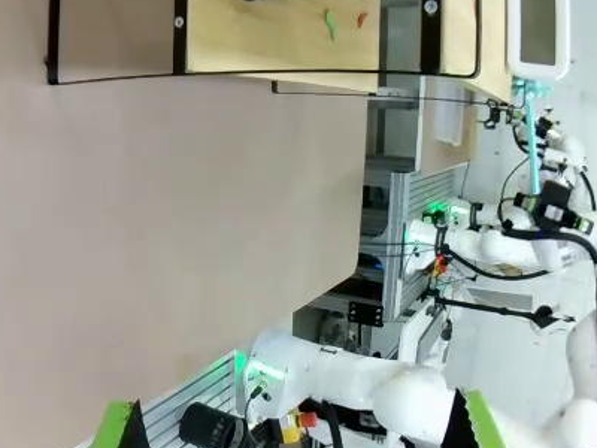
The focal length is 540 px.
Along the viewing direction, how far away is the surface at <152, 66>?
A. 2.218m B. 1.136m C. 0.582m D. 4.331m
C.
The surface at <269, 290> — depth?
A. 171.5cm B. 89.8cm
B.
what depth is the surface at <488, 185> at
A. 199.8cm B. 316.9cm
B.
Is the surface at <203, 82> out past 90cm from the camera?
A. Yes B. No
B.
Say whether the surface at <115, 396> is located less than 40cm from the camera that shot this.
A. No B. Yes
A.
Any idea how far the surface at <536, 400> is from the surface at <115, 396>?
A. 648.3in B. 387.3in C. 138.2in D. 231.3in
C.
